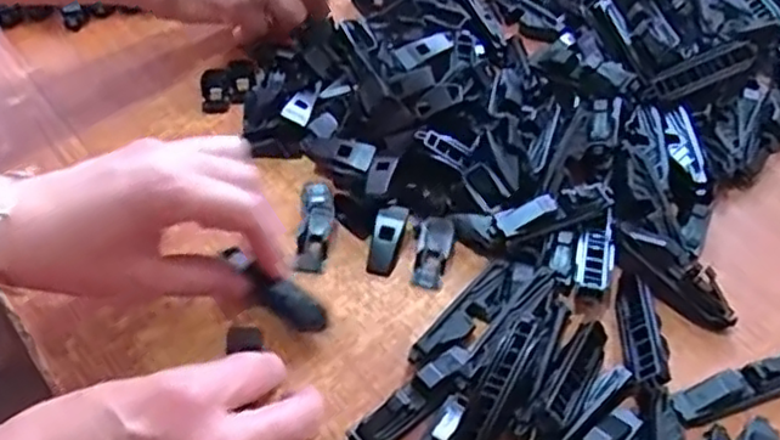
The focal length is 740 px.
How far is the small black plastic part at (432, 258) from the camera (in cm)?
43.8
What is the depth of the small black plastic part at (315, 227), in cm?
44.7
